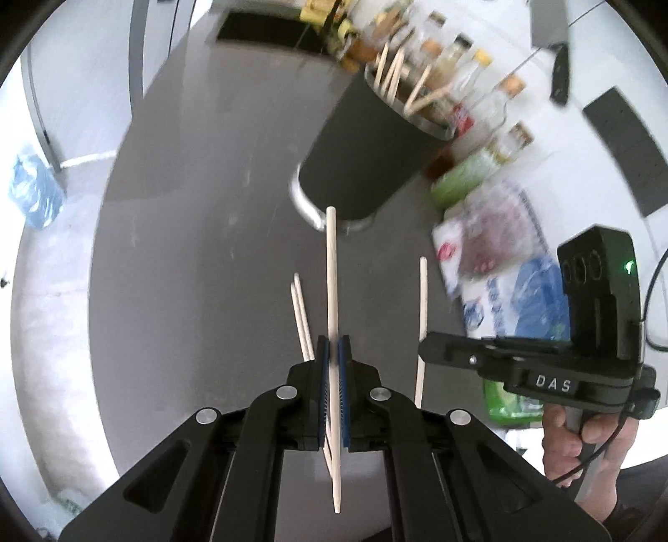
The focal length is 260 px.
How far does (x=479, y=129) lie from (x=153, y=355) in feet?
1.699

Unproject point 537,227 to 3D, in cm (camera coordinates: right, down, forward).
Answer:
(23.2, -6.0, 22.7)

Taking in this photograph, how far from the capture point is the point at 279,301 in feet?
0.801

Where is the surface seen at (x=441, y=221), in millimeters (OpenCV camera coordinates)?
(179, -98, 402)

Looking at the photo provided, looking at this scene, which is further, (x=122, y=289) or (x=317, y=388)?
(x=122, y=289)

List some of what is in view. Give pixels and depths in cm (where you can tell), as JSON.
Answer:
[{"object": "pale chopstick", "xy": [331, 275]}, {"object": "black utensil holder", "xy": [368, 154], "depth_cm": 19.2}]

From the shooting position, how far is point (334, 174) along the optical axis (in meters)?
0.224

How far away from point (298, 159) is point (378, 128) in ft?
0.567

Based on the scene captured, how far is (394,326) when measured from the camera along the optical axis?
292 mm

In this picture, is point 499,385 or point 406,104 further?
point 499,385

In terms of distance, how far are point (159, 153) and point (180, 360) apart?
0.239 meters

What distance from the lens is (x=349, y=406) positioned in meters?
0.072

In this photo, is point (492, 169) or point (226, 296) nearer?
point (226, 296)

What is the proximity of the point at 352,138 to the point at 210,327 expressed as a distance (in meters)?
0.202

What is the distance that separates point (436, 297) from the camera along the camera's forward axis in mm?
337

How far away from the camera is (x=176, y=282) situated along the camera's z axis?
8.08 inches

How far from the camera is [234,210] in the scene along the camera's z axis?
9.96 inches

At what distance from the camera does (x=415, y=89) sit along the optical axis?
196 mm
